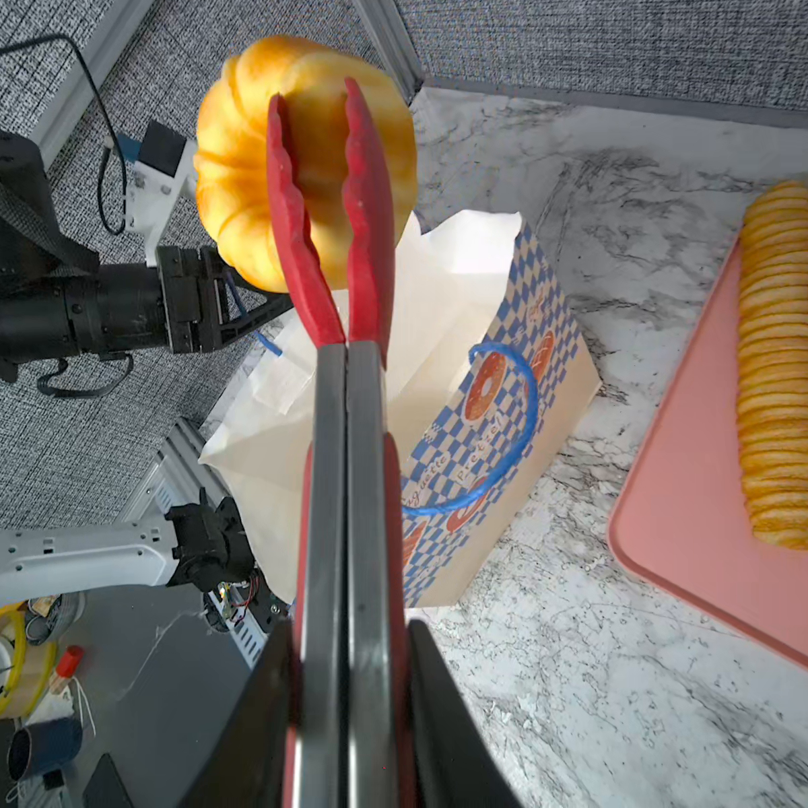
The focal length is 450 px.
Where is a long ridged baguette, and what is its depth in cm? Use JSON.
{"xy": [786, 372], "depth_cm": 38.2}
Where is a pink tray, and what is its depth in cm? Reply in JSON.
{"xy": [683, 540], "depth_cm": 40.4}
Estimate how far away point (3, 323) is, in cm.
26.3
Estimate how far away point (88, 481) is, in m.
0.80
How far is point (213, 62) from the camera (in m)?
0.64
